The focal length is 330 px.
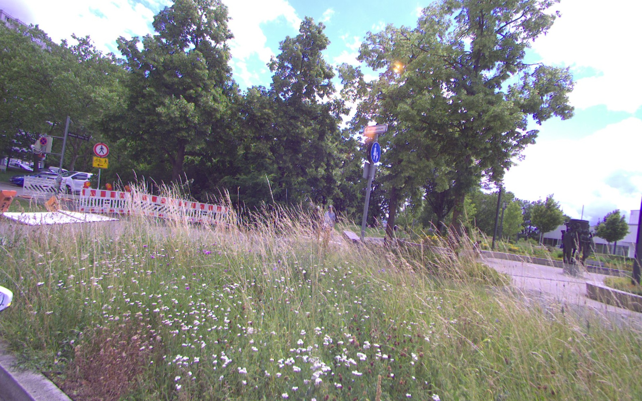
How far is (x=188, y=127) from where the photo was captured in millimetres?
15376

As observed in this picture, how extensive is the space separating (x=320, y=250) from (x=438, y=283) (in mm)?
2655

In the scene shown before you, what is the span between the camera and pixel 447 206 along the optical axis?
2787 cm

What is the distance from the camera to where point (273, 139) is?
58.4 ft

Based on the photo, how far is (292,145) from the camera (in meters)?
18.5

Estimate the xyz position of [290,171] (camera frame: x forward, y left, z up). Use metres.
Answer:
(17.63, 1.70, 1.97)

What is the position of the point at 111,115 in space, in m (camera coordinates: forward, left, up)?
(15.47, 9.88, 4.26)

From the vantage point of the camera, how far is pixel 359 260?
18.1ft

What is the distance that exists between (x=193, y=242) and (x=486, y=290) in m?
4.14

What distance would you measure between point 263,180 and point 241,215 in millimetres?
3437

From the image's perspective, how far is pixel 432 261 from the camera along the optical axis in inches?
460

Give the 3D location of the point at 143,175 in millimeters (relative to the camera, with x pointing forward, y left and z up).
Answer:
(19262, 10418, 1892)

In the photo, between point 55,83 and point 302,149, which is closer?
point 302,149

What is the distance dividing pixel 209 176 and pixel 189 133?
5.44 meters

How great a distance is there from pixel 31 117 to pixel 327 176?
25031 millimetres

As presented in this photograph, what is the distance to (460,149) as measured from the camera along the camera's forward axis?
37.4 feet

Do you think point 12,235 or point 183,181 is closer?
point 12,235

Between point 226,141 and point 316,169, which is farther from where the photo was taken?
point 316,169

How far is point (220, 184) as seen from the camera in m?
17.0

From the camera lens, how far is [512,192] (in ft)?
245

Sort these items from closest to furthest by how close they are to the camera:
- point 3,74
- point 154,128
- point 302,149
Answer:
point 154,128, point 302,149, point 3,74

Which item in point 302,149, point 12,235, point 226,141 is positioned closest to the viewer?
point 12,235

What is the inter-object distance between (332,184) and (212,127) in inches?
289
